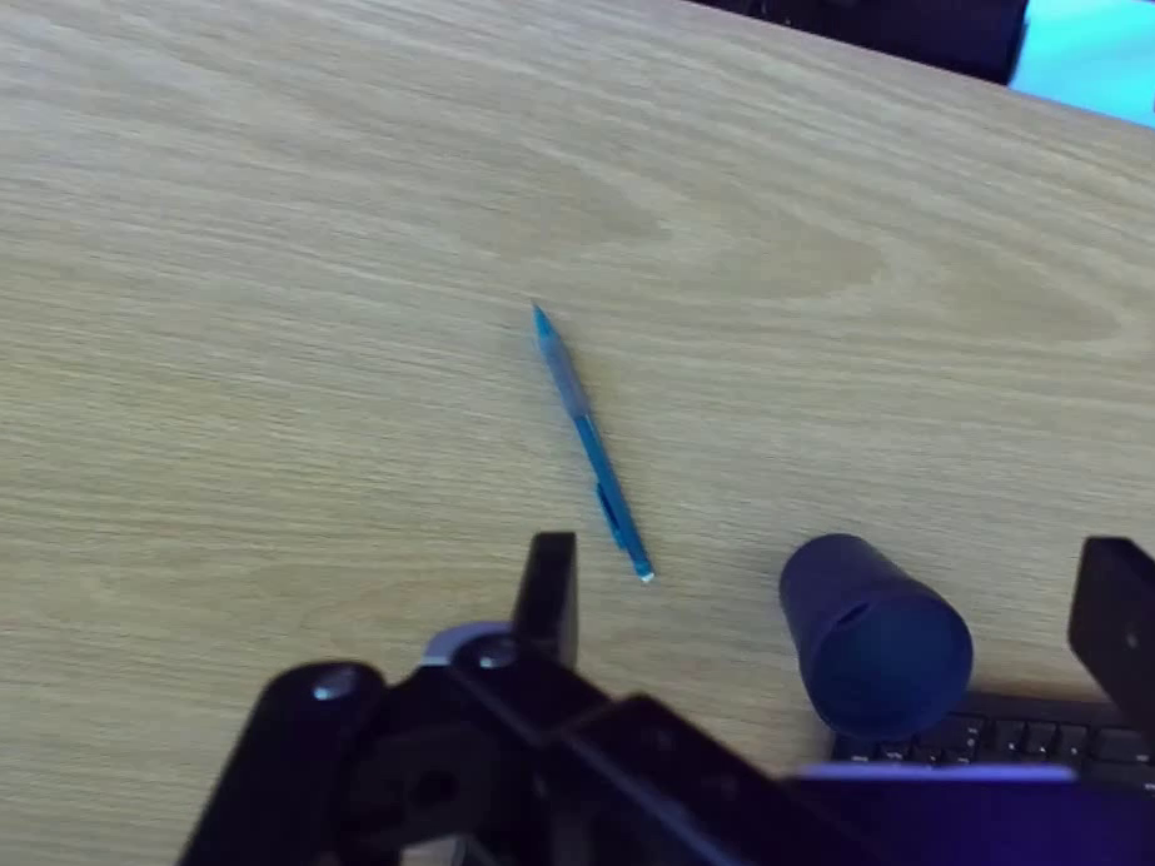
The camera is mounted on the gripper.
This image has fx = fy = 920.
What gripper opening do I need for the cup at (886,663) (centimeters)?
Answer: 7.0 centimeters
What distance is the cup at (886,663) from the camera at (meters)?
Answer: 0.394 meters
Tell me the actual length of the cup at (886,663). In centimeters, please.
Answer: 9.9 centimeters
